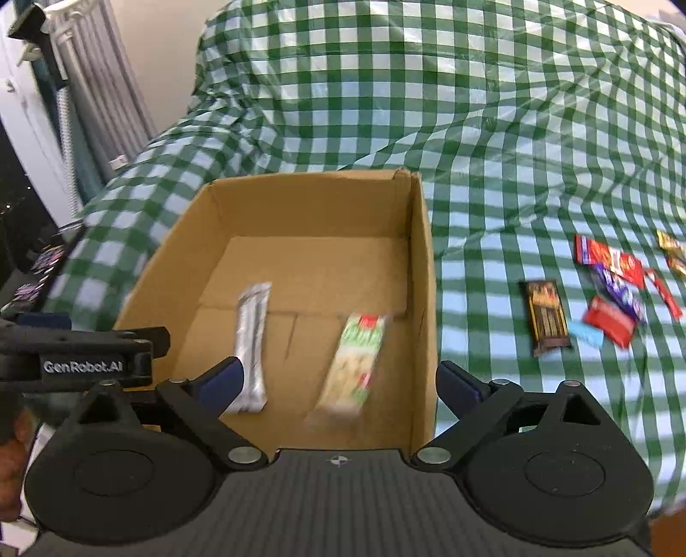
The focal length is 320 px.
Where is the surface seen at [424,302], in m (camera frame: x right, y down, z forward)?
(0.066, 0.013, 0.249)

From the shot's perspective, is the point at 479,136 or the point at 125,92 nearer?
the point at 479,136

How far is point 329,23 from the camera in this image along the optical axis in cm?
45.7

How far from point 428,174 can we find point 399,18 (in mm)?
316

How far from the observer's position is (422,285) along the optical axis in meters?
0.27

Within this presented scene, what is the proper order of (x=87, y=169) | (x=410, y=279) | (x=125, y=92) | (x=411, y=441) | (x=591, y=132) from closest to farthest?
(x=411, y=441) < (x=410, y=279) < (x=591, y=132) < (x=87, y=169) < (x=125, y=92)

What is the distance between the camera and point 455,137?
0.46 m

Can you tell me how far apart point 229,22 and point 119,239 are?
1.669 feet

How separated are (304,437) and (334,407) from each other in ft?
0.16

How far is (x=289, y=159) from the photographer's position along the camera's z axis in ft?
1.98

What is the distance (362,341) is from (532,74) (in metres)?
0.57

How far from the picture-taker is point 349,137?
57.1 cm

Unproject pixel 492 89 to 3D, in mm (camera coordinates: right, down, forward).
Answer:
(279, -360, 460)

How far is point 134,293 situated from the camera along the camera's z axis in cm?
27.6

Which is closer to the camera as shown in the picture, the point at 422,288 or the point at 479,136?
the point at 422,288

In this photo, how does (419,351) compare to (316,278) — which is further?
(316,278)

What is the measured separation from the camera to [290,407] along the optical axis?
0.959 feet

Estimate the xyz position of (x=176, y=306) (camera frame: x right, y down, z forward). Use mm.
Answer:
(-192, 25, 340)

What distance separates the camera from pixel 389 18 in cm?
43.2

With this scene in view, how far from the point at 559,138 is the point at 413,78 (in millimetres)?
294

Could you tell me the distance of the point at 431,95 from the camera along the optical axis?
19.75 inches

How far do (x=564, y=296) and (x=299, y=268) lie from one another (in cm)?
36.0

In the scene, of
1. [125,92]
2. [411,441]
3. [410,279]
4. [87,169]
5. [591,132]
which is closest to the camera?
[411,441]
